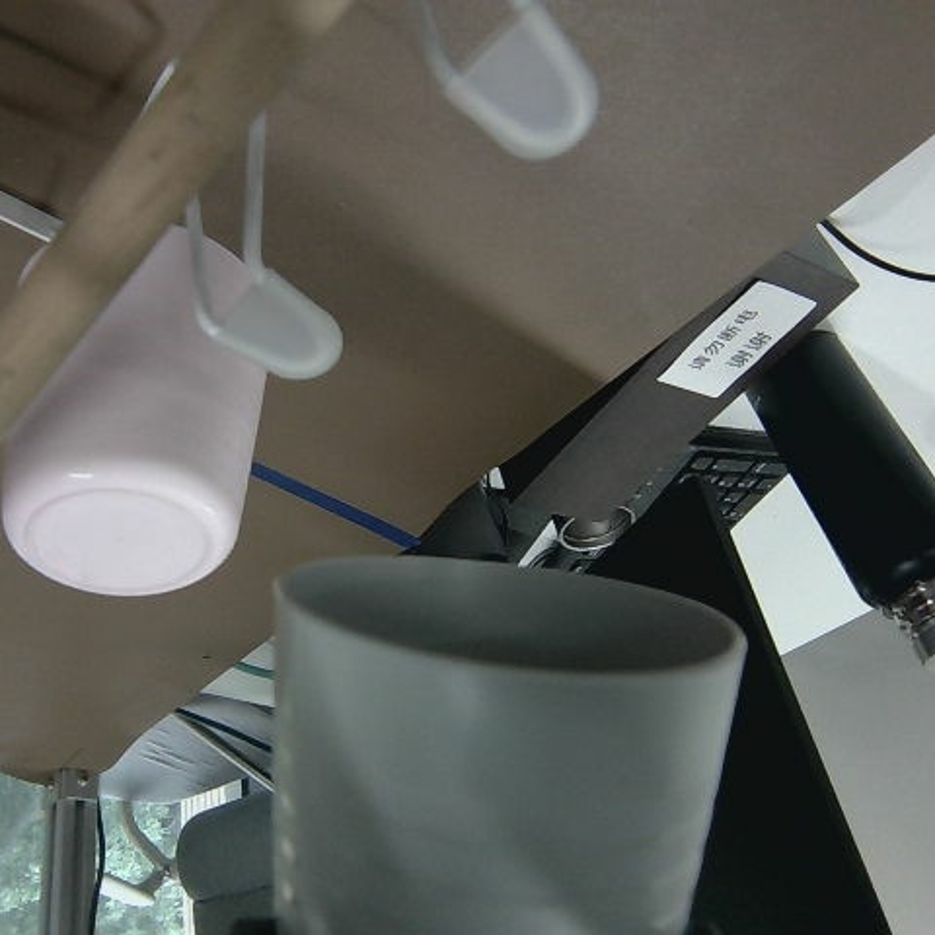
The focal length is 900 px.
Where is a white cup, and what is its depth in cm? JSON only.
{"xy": [499, 731], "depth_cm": 11.5}
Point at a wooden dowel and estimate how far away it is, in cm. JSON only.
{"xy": [254, 39], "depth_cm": 12.4}
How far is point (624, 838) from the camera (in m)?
0.120
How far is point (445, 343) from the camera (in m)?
0.418
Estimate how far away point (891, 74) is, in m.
0.346
